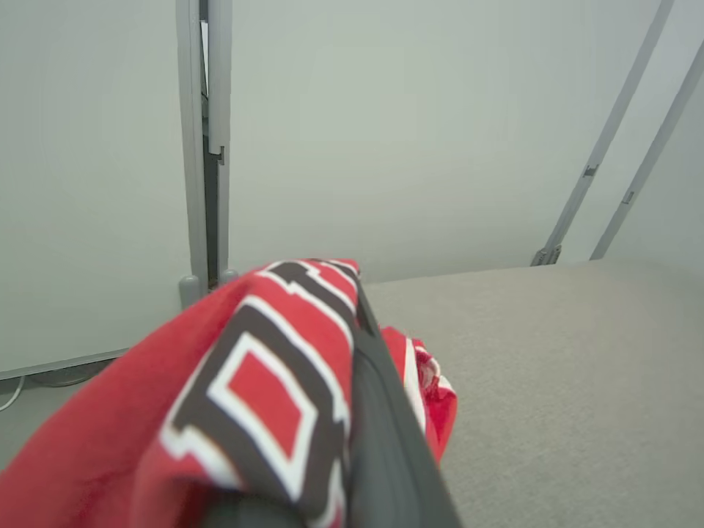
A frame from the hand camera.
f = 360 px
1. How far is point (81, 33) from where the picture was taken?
432 millimetres
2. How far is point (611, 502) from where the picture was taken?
317 millimetres
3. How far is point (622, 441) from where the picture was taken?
375 millimetres
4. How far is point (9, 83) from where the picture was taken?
421 millimetres
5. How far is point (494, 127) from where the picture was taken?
840 millimetres
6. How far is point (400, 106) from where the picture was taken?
704 millimetres
